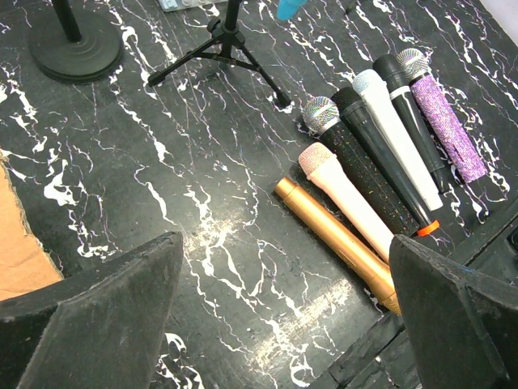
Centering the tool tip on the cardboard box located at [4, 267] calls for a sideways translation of 8 in to the left.
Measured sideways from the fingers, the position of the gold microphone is 4 in to the right.
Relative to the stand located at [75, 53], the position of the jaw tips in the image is lower.
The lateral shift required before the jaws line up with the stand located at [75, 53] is 11 in to the left.
